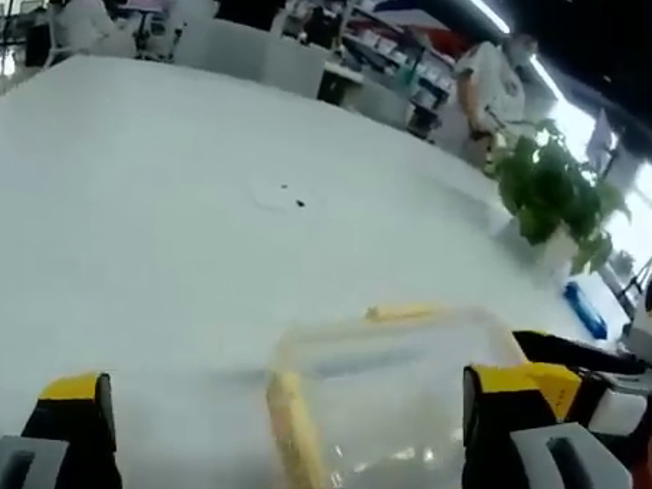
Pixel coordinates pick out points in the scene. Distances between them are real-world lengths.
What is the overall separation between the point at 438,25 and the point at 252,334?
6.115 meters

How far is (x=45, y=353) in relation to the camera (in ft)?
0.357

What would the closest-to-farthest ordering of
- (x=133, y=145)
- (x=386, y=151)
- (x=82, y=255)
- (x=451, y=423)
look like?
(x=82, y=255)
(x=451, y=423)
(x=133, y=145)
(x=386, y=151)

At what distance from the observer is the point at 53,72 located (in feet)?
1.208

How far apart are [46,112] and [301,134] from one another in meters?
0.441

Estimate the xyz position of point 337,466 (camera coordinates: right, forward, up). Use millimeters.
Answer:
(11, 145, -131)

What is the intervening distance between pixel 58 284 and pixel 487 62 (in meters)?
1.681

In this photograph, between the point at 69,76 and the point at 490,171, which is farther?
the point at 490,171

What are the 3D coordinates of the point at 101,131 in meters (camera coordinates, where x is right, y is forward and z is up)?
(-0.277, 0.285, 0.141)

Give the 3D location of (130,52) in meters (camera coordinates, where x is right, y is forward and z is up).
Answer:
(-1.382, 1.546, 1.405)

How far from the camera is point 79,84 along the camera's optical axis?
364 mm

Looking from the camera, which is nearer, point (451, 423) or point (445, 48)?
point (451, 423)

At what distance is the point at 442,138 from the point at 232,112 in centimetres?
125.6

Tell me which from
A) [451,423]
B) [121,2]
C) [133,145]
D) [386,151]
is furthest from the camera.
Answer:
[121,2]

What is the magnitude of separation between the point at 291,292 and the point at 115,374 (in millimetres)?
144

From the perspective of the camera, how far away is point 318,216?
1.109 feet

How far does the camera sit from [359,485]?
13.7 cm

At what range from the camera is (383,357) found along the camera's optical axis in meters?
0.216

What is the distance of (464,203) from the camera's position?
0.657 meters

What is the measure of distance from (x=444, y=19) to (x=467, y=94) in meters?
4.561

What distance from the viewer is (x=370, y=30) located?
417.1 centimetres

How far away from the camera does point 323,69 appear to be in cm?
82.9

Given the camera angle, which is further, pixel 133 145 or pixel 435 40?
pixel 435 40
